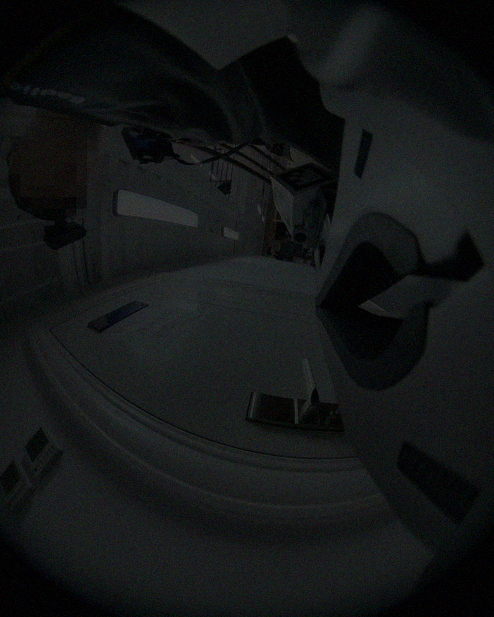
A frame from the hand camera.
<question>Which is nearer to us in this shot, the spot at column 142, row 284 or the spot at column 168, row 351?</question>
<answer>the spot at column 168, row 351</answer>
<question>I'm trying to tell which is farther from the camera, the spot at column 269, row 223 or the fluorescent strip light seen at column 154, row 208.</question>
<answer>the spot at column 269, row 223</answer>
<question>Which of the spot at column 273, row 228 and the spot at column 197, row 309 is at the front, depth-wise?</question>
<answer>the spot at column 197, row 309</answer>
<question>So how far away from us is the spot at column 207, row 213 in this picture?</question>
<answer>2.44 metres</answer>
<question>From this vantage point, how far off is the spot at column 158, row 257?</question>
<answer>1.59 metres</answer>
